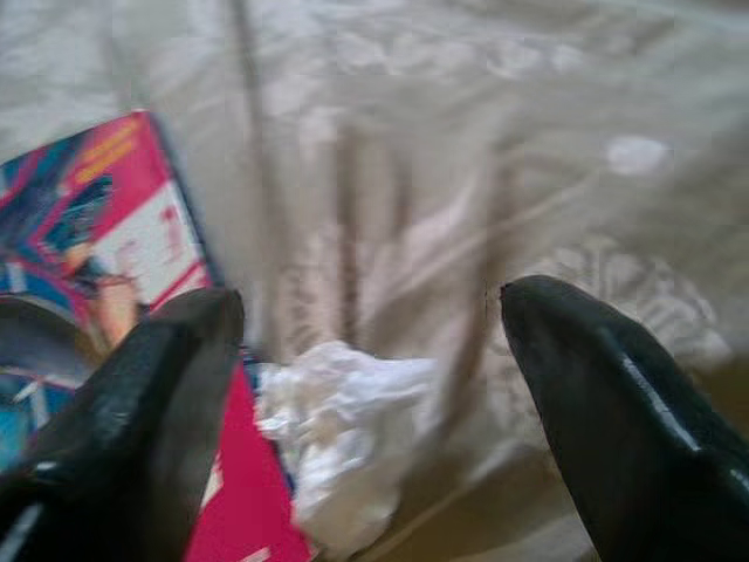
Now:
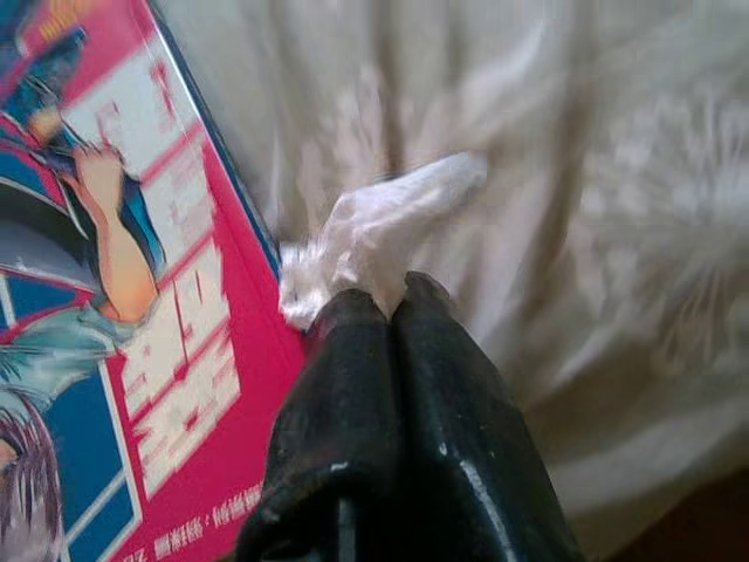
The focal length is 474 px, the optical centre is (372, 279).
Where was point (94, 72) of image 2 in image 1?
[117, 213]
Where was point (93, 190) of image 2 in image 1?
[110, 313]
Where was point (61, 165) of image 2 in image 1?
[86, 291]
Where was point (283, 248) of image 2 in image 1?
[259, 368]
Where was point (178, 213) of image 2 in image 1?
hidden
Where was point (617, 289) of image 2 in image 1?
[518, 407]
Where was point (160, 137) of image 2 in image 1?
[167, 271]
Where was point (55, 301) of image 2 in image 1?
hidden
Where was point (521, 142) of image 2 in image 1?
[447, 286]
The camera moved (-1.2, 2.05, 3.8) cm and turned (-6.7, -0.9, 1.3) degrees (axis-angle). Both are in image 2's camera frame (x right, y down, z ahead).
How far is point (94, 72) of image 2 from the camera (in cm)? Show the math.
Match in image 1: (117, 213)
Lens distortion: small
Without the rotation = (117, 213) rotated by (6.7, 0.9, -1.3) degrees = (119, 162)
Disparity in y = 162 - 72 = 90 px
Pixels from centre = 162 - 279 = -117 px
Depth = (focal length × move down - pixels from centre × move ahead) / disparity = (474 × 2.05 - (-117) × 3.8) / 90 = (971.7 - (-444.6)) / 90 = 1416.3 / 90 = 15.7 cm
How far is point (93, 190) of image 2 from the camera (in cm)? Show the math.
Match in image 1: (110, 313)
Lens distortion: small
Without the rotation = (110, 313) rotated by (6.7, 0.9, -1.3) degrees = (120, 263)
Disparity in y = 263 - 190 = 73 px
Pixels from centre = 263 - 279 = -16 px
Depth = (focal length × move down - pixels from centre × move ahead) / disparity = (474 × 2.05 - (-16) × 3.8) / 73 = (971.7 - (-60.8)) / 73 = 1032.5 / 73 = 14.1 cm
